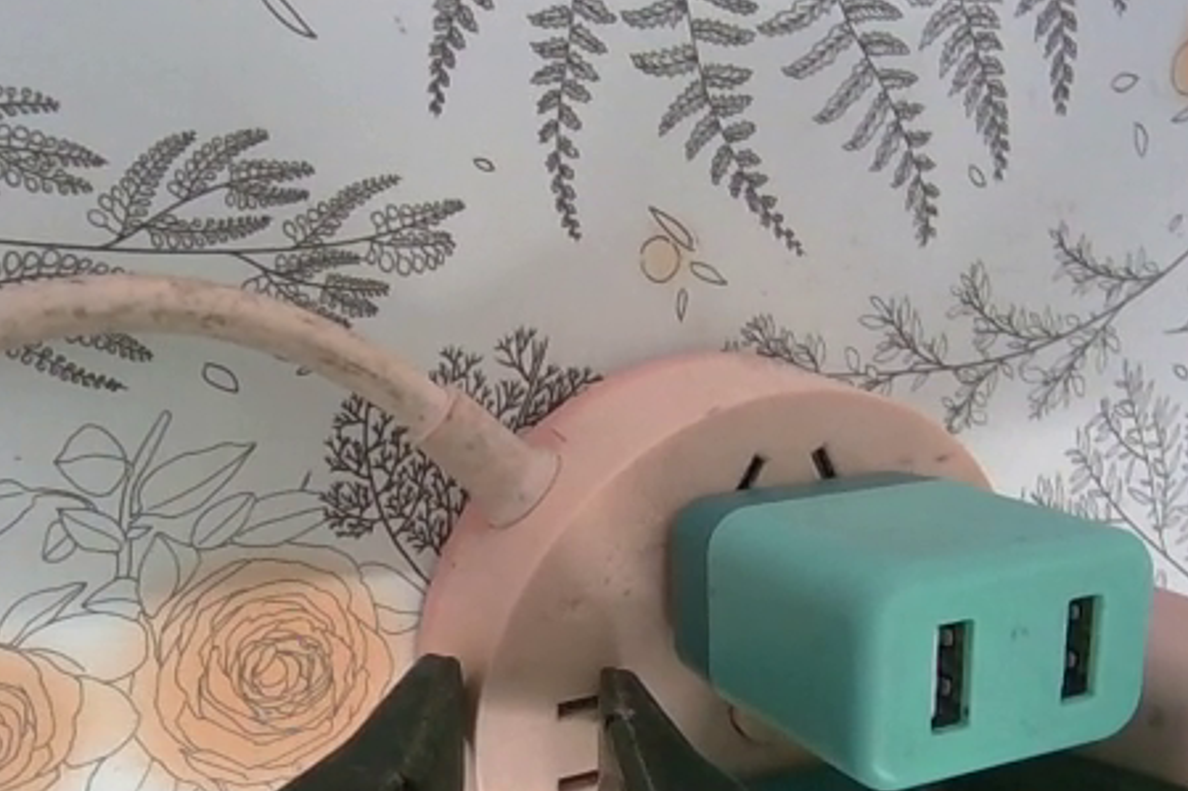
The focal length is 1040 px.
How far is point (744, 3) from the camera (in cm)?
16.0
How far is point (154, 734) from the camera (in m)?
0.157
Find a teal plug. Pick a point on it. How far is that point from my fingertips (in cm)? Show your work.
Where the fingertips would meet: pixel (527, 683), depth ≈ 14.9 cm
Teal plug: pixel (932, 630), depth ≈ 10.6 cm
Forward = object depth − fingertip depth = 10.6 − 14.9 = -4.3 cm
Right of the fingertips ≈ 4.1 cm
Down from the fingertips ≈ -1.1 cm
Total distance = √(forward² + right² + down²) = √((-4.3)² + 4.1² + (-1.1)²) = 6.0 cm
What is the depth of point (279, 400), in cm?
15.0
